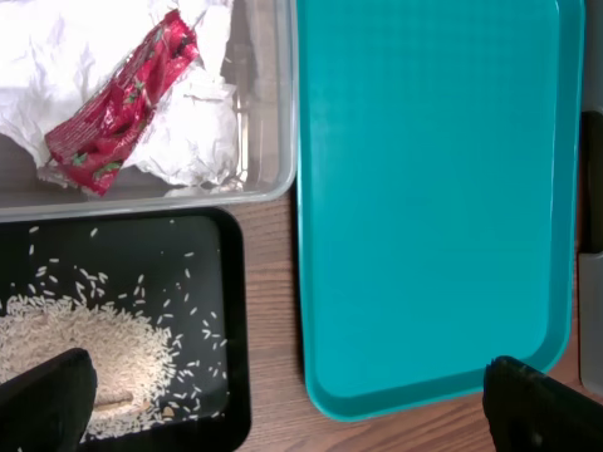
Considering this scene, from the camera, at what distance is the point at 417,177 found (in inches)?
14.87

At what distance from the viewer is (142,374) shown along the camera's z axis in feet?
1.015

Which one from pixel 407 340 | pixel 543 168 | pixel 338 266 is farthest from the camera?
pixel 543 168

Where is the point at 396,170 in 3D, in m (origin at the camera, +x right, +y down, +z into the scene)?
(0.085, -0.050, 0.369)

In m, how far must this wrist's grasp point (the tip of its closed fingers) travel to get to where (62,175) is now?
0.190

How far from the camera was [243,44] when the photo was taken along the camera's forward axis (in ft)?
0.993

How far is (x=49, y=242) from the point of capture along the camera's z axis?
0.281 metres

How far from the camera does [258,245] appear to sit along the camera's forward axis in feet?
1.099

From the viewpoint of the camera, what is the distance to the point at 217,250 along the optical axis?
12.67 inches

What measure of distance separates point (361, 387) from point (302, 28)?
31.8cm

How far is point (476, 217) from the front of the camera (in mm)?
405

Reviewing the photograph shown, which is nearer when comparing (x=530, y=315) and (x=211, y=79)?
(x=211, y=79)

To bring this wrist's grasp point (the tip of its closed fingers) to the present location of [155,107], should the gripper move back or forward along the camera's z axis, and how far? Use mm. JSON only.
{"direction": "forward", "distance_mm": 159}

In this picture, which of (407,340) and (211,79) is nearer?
(211,79)

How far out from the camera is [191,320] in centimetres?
32.0

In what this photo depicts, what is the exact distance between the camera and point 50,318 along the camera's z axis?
0.932ft

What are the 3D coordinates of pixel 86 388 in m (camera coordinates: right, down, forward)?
(-0.049, 0.037, 0.091)

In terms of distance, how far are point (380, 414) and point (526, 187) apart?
270 mm

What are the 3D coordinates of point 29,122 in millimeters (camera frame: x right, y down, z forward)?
(-177, -67, 259)

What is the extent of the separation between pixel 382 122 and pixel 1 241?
0.307 metres

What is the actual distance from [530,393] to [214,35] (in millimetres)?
286

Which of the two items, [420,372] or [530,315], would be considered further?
[530,315]

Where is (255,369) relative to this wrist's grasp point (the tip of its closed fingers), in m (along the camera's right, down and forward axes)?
(-0.036, 0.088, 0.250)

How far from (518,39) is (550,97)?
0.229 feet

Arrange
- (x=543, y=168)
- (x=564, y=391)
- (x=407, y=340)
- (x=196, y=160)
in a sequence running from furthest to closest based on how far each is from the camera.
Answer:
(x=543, y=168) > (x=407, y=340) > (x=196, y=160) > (x=564, y=391)

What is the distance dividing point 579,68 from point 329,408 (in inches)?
16.19

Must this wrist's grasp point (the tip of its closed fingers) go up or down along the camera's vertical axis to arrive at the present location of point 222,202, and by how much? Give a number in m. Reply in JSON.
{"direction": "up", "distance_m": 0.050}
